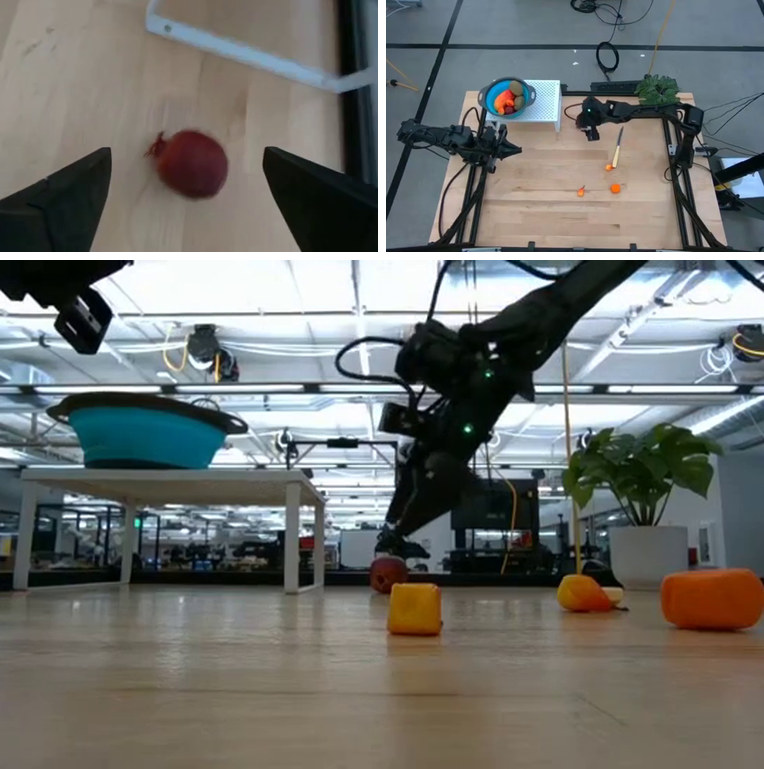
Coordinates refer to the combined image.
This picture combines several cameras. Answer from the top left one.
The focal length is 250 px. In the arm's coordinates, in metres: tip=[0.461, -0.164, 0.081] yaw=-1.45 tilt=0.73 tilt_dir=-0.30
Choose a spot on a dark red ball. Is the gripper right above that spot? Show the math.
Dark red ball: pixel (193, 163)
Where the gripper would land: (142, 169)
Gap right in the picture ≈ 0.019 m
Gap up in the picture ≈ 0.002 m
Picture right, in the arm's axes = (cos(yaw), sin(yaw)) = (cos(-1.45), sin(-1.45)) = (0.121, -0.993)
Picture up, in the arm's axes = (-sin(yaw), cos(yaw)) = (0.993, 0.121)
Move = gap right × picture right + gap up × picture up = 0.019 × (0.121, -0.993) + 0.002 × (0.993, 0.121) = (0.004, -0.019) m
New position = tip + move = (0.461, -0.164) + (0.004, -0.019) = (0.465, -0.183) m
Length of the move = √(0.004² + (-0.019)²) = 0.019 m
Lined up (within 0.02 m)? 0.019 < 0.02, so yes
